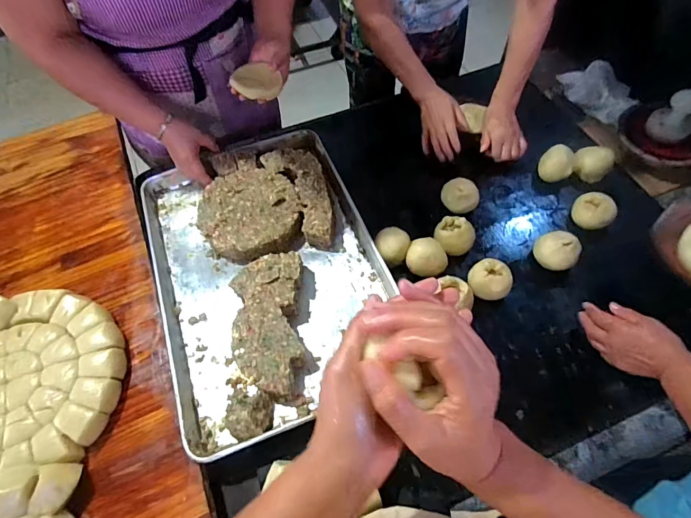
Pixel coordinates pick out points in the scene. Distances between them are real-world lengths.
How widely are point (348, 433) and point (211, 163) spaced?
0.768 metres

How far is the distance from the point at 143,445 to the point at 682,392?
29.52 inches

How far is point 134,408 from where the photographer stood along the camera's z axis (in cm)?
64.5

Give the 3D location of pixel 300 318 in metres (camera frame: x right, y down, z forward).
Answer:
(-0.083, 0.109, 0.742)

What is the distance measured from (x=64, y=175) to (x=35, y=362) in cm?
46.0

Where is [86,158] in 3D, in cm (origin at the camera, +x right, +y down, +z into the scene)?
(-59.9, -23.3, 93.6)

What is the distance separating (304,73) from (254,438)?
1.772 meters

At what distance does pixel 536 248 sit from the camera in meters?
0.760

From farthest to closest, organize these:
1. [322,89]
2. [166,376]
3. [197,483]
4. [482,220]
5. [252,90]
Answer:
[322,89], [482,220], [252,90], [166,376], [197,483]

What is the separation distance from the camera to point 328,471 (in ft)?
0.854

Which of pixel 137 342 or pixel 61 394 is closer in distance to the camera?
pixel 61 394

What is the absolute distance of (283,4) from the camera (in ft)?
2.631

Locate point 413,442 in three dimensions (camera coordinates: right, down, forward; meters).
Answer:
(0.043, 0.117, 0.258)

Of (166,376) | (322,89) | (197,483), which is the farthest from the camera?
(322,89)

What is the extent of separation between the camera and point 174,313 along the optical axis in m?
0.753

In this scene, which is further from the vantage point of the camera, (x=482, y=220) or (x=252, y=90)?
(x=482, y=220)

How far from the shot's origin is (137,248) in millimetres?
810

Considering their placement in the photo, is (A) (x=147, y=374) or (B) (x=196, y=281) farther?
(B) (x=196, y=281)

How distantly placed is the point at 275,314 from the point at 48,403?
14.34 inches

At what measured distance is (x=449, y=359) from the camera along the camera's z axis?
0.240m

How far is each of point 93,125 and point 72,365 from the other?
60.9 cm

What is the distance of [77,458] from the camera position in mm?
606

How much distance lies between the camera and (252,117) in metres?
1.060
